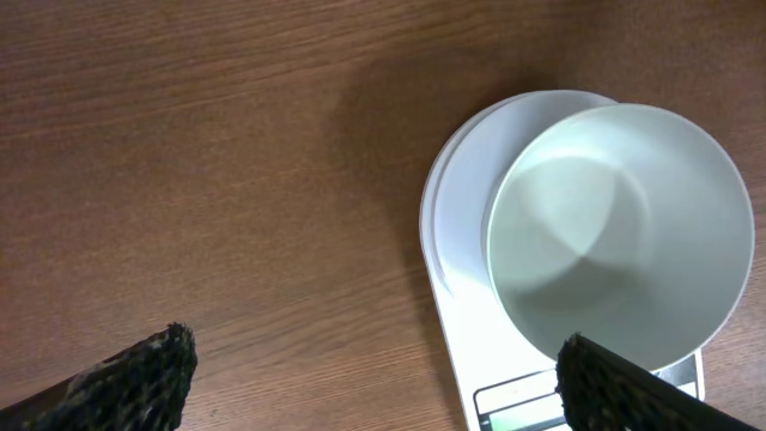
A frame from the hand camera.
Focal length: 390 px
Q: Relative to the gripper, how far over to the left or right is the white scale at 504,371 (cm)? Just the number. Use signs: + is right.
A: 7.3
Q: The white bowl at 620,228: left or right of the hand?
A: right
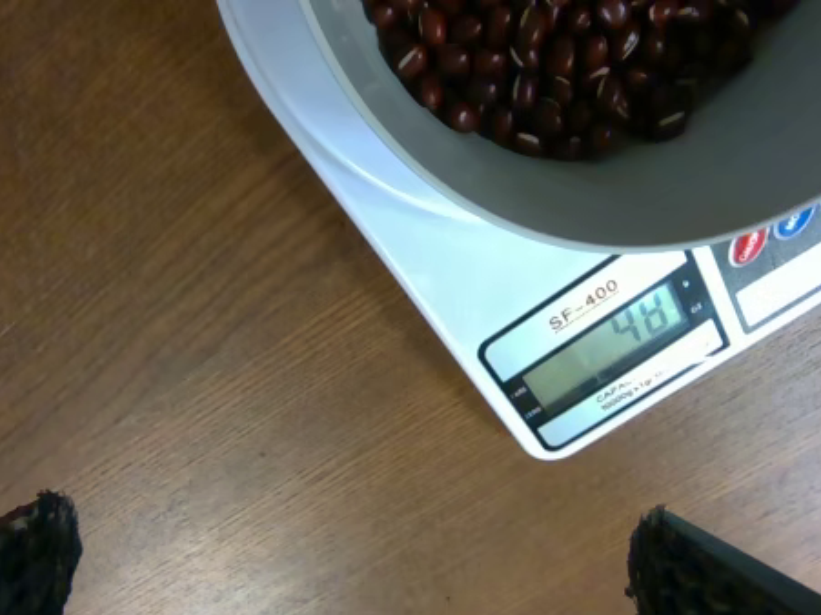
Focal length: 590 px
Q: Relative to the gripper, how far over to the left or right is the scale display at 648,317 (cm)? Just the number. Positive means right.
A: 8.8
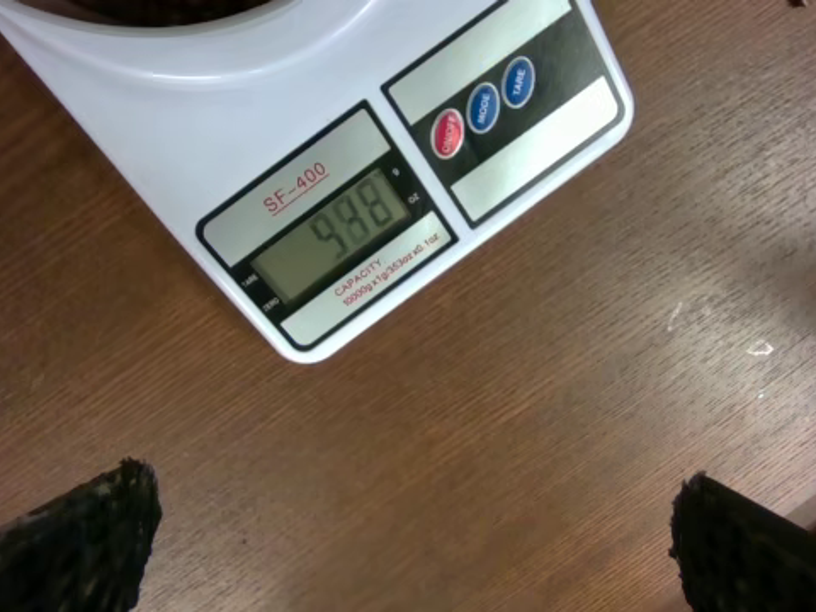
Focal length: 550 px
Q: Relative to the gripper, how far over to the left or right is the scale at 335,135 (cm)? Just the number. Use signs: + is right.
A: -2.8
